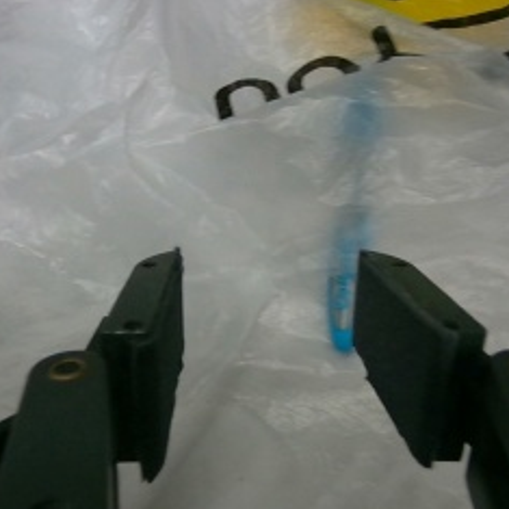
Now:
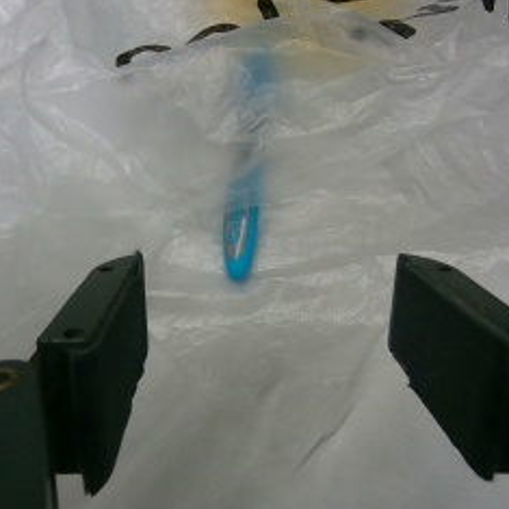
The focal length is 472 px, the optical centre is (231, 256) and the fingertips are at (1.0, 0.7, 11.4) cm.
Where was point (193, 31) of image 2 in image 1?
[297, 63]
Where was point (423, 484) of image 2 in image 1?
out of view
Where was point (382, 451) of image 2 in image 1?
out of view
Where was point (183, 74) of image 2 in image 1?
[296, 129]
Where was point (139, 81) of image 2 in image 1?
[248, 134]
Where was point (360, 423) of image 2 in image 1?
out of view
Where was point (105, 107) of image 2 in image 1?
[209, 160]
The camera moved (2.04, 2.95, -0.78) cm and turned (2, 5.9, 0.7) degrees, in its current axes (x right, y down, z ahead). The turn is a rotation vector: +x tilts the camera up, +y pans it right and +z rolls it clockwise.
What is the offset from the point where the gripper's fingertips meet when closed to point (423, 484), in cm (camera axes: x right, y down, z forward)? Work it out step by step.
Same point in image 1: out of view, so can't triangulate
Depth ≈ 13.6 cm
Right of the camera = (x − centre x) × depth ÷ focal length = (423 − 231) × 13.6 ÷ 472 = 5.5 cm
Down from the camera = (y − centre y) × depth ÷ focal length = (484 − 256) × 13.6 ÷ 472 = 6.6 cm
From the fingertips = (right, down, depth) − fingertips = (5.5, 6.6, 13.6) − (1.0, 0.7, 11.4) = (4.5, 5.9, 2.2) cm
Between the fingers? no
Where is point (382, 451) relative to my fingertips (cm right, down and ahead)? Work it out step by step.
Same point in image 1: out of view, so can't triangulate
Depth ≈ 14.0 cm
Right of the camera = (x − centre x) × depth ÷ focal length = (382 − 231) × 14.0 ÷ 472 = 4.5 cm
Down from the camera = (y − centre y) × depth ÷ focal length = (451 − 256) × 14.0 ÷ 472 = 5.8 cm
From the fingertips = (right, down, depth) − fingertips = (4.5, 5.8, 14.0) − (1.0, 0.7, 11.4) = (3.5, 5.1, 2.6) cm
Between the fingers? no
